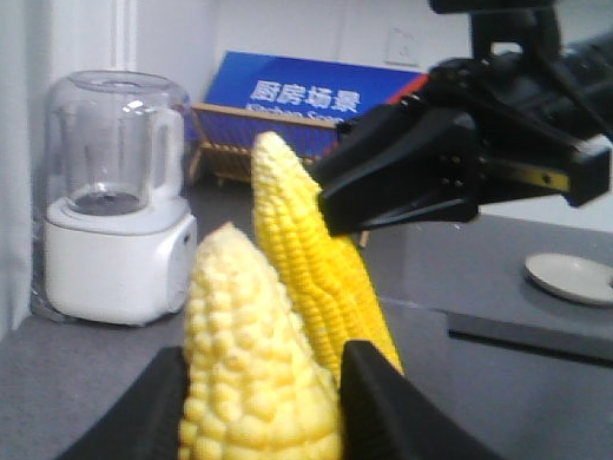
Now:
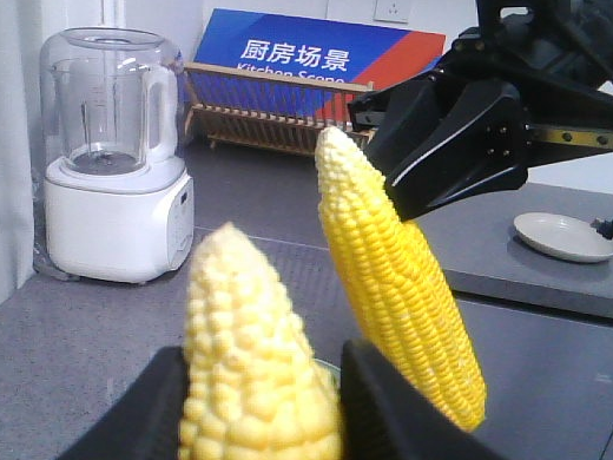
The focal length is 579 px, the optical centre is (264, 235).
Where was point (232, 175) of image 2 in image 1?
[239, 214]
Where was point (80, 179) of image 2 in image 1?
[81, 220]
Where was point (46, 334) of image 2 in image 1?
[38, 379]
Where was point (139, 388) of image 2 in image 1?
on the gripper
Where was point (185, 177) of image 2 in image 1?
[189, 218]
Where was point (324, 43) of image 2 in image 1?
[334, 84]
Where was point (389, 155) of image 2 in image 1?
moved
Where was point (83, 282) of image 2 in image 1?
[80, 324]
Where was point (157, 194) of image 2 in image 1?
[159, 235]
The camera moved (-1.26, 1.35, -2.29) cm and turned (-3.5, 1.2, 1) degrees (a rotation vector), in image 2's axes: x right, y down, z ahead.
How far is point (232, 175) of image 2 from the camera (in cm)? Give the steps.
In image 1: (239, 214)
Lens distortion: small
With the camera's turn undone = (239, 214) rotated by (3.5, -1.2, -1) degrees = (226, 179)
Parallax in x = 226 - 232 = -6 px, too small to triangulate
Depth ≈ 139.7 cm
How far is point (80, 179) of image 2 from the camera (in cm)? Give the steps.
In image 1: (81, 220)
Lens distortion: small
With the camera's turn undone = (81, 220) rotated by (3.5, -1.2, -1) degrees = (66, 188)
Parallax in x = 66 - 80 = -14 px
Pixels from centre = 66 - 264 = -198 px
Depth = (focal length × move right - pixels from centre × move ahead) / parallax = (579 × (-1.26) - (-198) × (-2.29)) / (-14) = (-729.54 - 453.42) / (-14) = -1182.96 / (-14) = 84.5 cm
